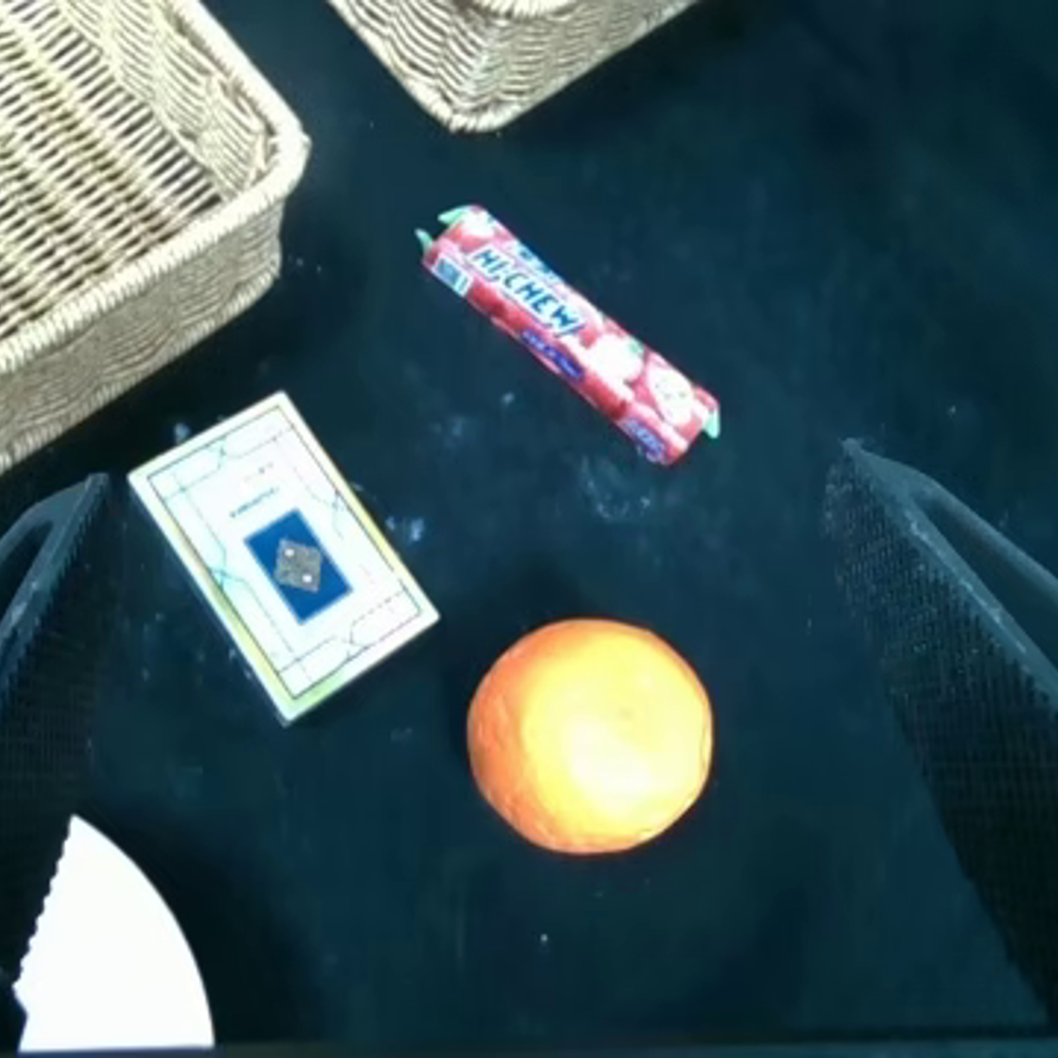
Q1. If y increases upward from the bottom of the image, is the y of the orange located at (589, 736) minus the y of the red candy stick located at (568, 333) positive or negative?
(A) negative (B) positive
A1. (A) negative

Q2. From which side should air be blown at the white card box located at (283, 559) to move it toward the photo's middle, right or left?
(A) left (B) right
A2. (A) left

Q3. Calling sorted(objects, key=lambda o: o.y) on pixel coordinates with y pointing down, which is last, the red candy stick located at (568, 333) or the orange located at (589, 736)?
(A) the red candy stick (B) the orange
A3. (B) the orange

